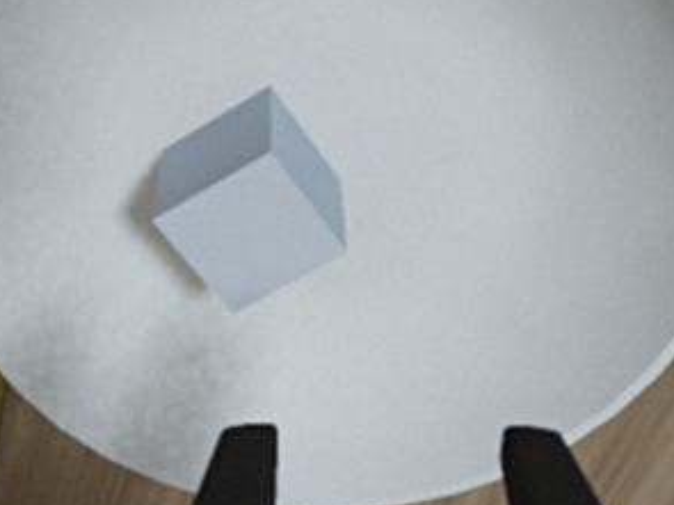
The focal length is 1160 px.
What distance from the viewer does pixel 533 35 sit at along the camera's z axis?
0.768ft

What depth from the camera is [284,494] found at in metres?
0.27

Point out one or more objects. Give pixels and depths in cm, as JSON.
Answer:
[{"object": "bowl", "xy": [437, 101], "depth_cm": 24.5}, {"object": "cube", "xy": [250, 202], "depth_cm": 22.4}]

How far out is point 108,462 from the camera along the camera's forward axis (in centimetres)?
30.6

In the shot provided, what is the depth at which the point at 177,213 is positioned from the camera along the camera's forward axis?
224 millimetres
